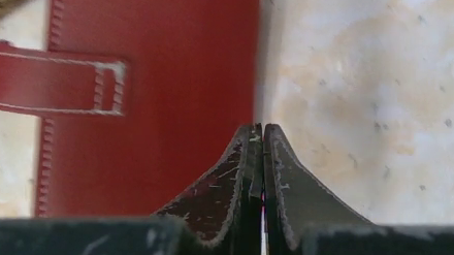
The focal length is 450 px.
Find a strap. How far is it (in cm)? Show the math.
Pixel: (43, 84)
Edges: (50, 117), (60, 52)
Span in pixels = √((60 − 50)² + (117 − 52)²) = 66 px
True span ≈ 2.2 cm
Distance = focal length × true span / span in pixels = 450 × 2.2 / 66 = 15.0 cm
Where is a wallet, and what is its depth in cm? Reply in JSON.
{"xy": [135, 85], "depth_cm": 15.4}
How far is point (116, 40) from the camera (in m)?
0.15
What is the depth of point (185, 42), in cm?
15.7
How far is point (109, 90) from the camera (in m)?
0.15
